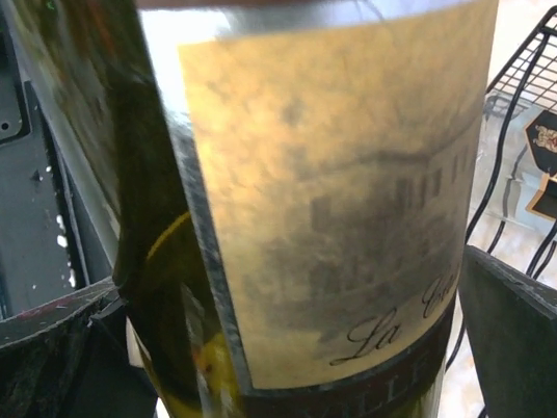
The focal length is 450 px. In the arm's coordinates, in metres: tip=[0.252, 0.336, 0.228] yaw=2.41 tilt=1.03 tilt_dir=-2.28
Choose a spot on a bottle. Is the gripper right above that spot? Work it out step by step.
Bottle: at (269, 152)
Going straight down, the gripper lands at: (320, 254)
Gap right in the picture ≈ -0.002 m
Gap up in the picture ≈ 0.010 m
Picture right, in the arm's axes = (cos(yaw), sin(yaw)) = (cos(2.41), sin(2.41)) = (-0.744, 0.668)
Picture up, in the arm's axes = (-sin(yaw), cos(yaw)) = (-0.668, -0.744)
Move = gap right · picture right + gap up · picture up = -0.002 · (-0.744, 0.668) + 0.010 · (-0.668, -0.744) = (-0.005, -0.009) m
New position = tip + move = (0.252, 0.336) + (-0.005, -0.009) = (0.247, 0.327) m
Distance to move = √((-0.005)² + (-0.009)²) = 0.010 m
Lined up (within 0.02 m)? 0.010 < 0.02, so yes
